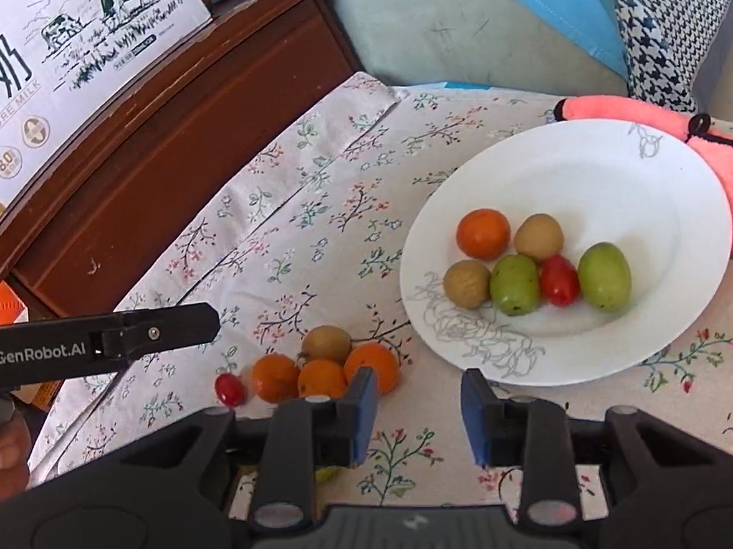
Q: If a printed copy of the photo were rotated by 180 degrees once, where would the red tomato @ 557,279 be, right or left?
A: left
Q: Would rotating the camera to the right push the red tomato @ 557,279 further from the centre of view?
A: no
